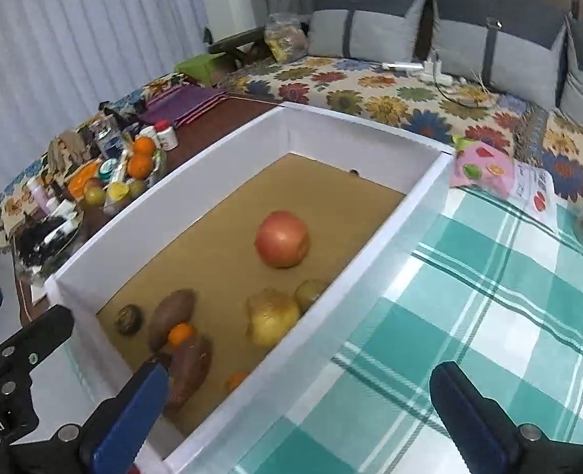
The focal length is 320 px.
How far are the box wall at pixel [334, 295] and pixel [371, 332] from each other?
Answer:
Around 4.3 in.
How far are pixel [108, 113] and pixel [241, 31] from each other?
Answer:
Around 35.4 in.
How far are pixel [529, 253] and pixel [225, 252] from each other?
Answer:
Around 17.6 in.
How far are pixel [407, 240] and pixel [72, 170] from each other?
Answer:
Around 48.1 in.
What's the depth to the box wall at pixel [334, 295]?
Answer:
Around 10.2 in.
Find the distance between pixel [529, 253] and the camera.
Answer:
Around 14.4 in.
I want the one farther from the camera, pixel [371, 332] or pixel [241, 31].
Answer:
Pixel [241, 31].
